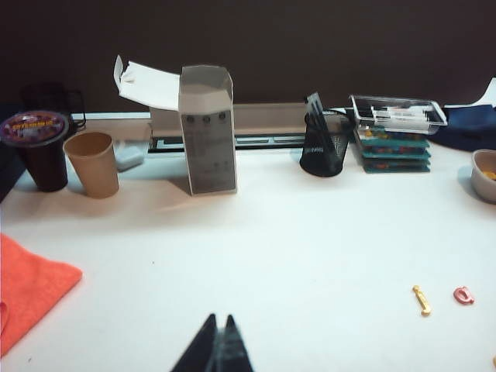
Prompt: what sideways move puts the gripper in line with the stick located at column 421, row 301?
1) left 9 inches
2) right 9 inches
Response: 2

Prompt: From the tips of the fingers, how far is it to the orange cloth located at column 32, row 287?
1) 31 inches
2) 17 inches
Response: 2

Prompt: In gripper-forward terms, how far away is the stick located at column 421, row 301 from the tips?
1) 1 inch
2) 5 inches
3) 3 inches
4) 11 inches
Response: 4

